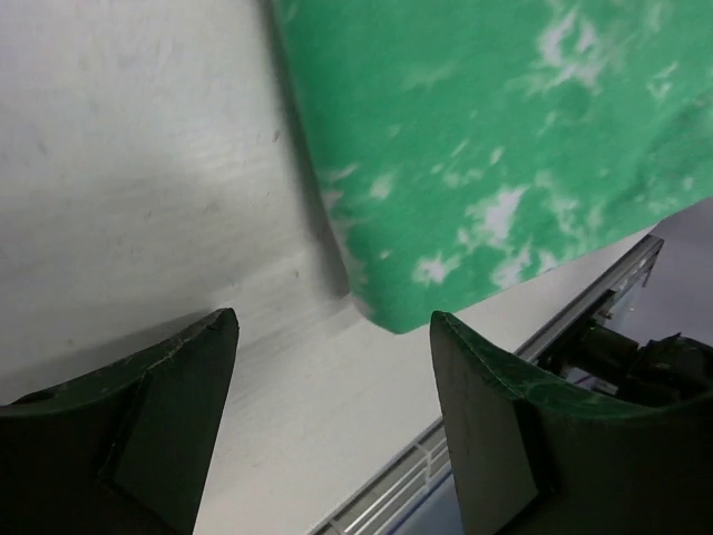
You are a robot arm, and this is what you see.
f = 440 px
I'd like the distance from the camera to the point at (54, 357).
Answer: 0.119 m.
The point at (172, 60) — depth?
Answer: 0.109 m.
closer to camera: the point at (348, 425) or the point at (384, 460)?
Answer: The point at (348, 425).
